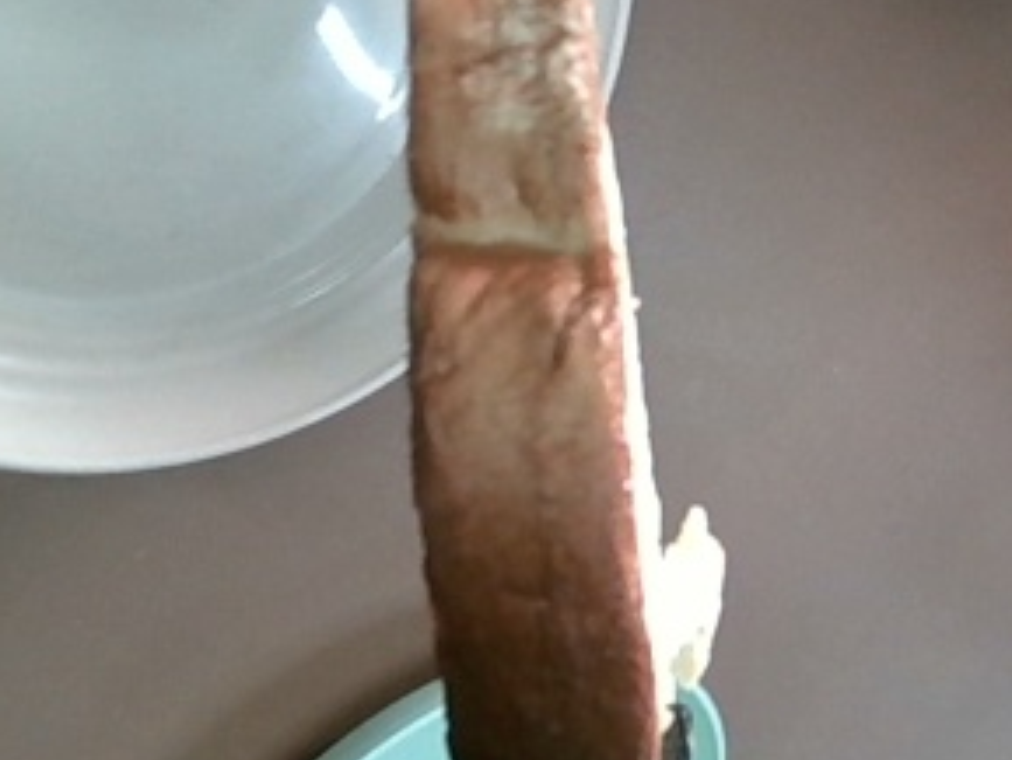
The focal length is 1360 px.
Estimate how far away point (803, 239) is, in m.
0.43
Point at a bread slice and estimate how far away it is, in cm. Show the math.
Pixel: (537, 499)
Opposite edges: (415, 274), (626, 244)
Span in the image = sqrt((626 - 415)**2 + (274 - 244)**2) = 213 px
Real span ~ 1.8 cm
Distance = focal length * real span / span in the image = 1360 * 1.8 / 213 = 11.5 cm
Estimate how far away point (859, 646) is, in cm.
56.7
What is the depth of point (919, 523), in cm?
55.3
